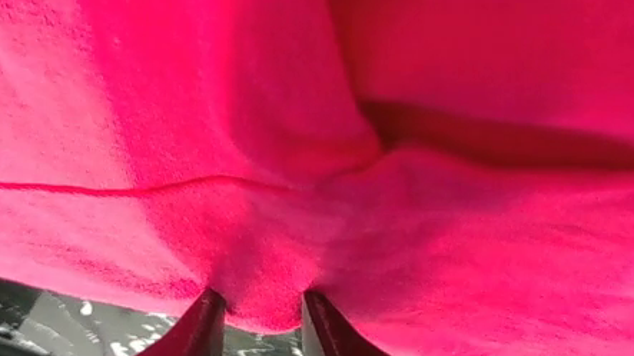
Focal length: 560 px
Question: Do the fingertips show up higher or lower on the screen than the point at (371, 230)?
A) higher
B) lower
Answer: B)

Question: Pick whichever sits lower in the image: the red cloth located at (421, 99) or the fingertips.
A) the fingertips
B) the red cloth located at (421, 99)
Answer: A)

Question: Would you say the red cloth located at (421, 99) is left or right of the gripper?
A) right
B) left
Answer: A)

